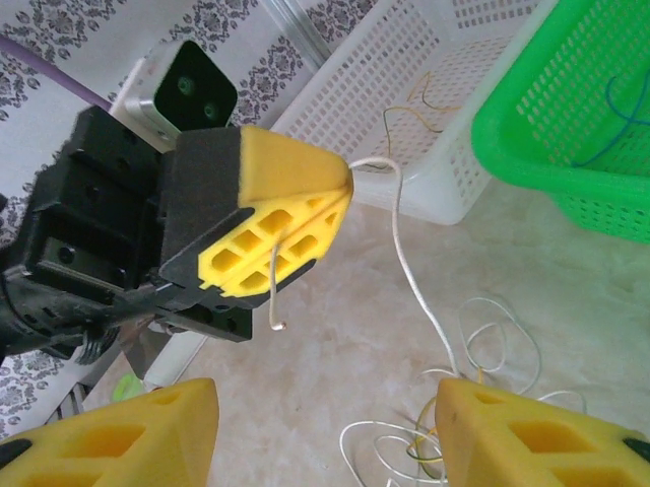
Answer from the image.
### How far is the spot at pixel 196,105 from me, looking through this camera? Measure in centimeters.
19.2 cm

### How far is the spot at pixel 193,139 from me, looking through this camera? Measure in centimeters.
14.9 cm

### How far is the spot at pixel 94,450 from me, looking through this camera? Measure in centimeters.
7.0 cm

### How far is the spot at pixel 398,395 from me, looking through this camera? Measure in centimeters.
29.1 cm

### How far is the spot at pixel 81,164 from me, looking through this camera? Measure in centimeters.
13.8 cm

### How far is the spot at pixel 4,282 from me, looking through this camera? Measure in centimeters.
16.4 cm

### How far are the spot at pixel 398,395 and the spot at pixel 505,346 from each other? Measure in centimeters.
8.3 cm

